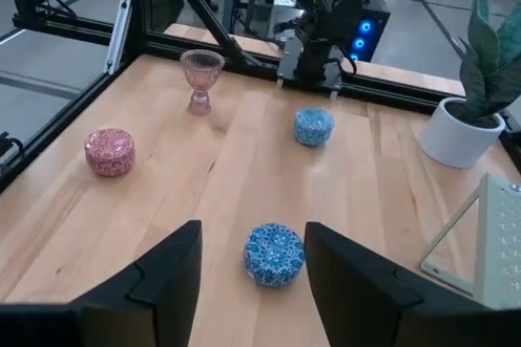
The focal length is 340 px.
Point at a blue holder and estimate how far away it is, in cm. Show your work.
Position in the image: (274, 247)
Opposite edges: (274, 223), (274, 286)
Size in pixels = 286 - 223 = 63 px
Physical size: about 6.5 cm
Depth = focal length * physical size / size in pixels = 340 * 6.5 / 63 = 35.1 cm
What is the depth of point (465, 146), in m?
0.514
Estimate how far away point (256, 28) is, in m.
3.025
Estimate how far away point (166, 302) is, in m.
0.066
